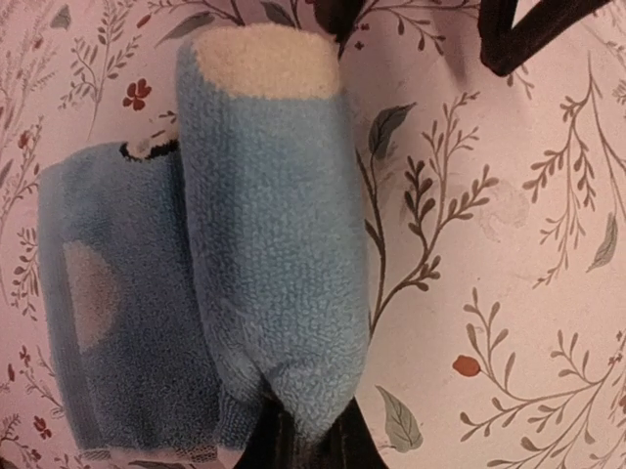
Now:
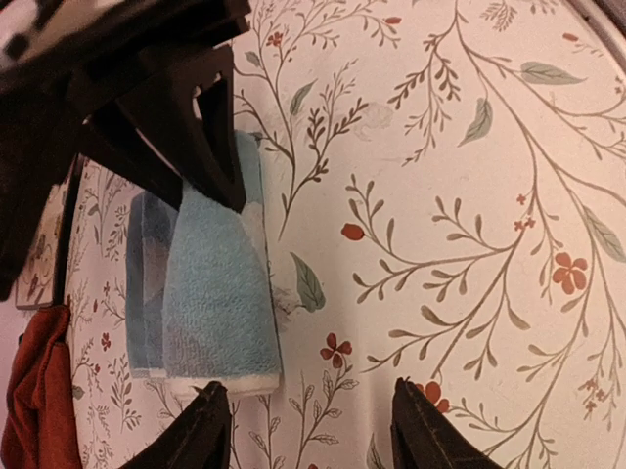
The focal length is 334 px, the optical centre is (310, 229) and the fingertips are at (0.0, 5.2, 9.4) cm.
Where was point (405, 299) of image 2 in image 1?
[509, 433]
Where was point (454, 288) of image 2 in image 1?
[552, 420]
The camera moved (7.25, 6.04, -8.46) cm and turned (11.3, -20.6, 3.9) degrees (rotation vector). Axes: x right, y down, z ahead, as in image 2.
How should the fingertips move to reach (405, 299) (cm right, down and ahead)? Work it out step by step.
In image 1: (509, 433)
Lens distortion: too large to triangulate
Estimated depth ≈ 13.2 cm
Right of the camera ≈ 3.9 cm
Down from the camera ≈ 2.9 cm
Offset = (right, down, depth) − fingertips = (3.9, 2.9, 13.2) − (0.0, 5.2, 9.4) = (3.9, -2.3, 3.8) cm
Between the fingers? no
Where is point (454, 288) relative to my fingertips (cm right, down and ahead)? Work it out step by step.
In image 1: (552, 420)
Lens distortion: too large to triangulate
Estimated depth ≈ 12.3 cm
Right of the camera ≈ 5.7 cm
Down from the camera ≈ 2.4 cm
Offset = (right, down, depth) − fingertips = (5.7, 2.4, 12.3) − (0.0, 5.2, 9.4) = (5.7, -2.8, 2.9) cm
Between the fingers? no
